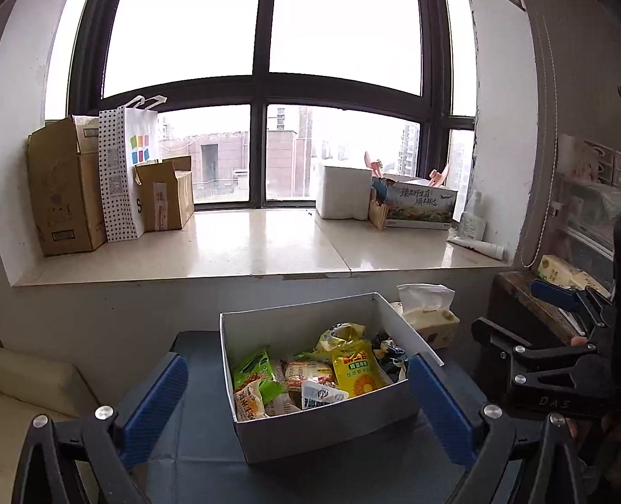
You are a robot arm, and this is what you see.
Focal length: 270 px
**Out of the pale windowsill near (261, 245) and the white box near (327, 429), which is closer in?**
the white box

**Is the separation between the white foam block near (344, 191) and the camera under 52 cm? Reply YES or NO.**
NO

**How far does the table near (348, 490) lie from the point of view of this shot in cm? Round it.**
24 cm

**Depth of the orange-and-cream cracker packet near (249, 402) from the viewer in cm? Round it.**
29 cm

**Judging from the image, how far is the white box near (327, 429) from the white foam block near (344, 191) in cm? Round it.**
72 cm

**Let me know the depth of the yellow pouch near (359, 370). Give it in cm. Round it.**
37 cm

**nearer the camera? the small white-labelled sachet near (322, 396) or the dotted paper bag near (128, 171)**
the small white-labelled sachet

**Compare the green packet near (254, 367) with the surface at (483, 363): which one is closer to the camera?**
the green packet near (254, 367)

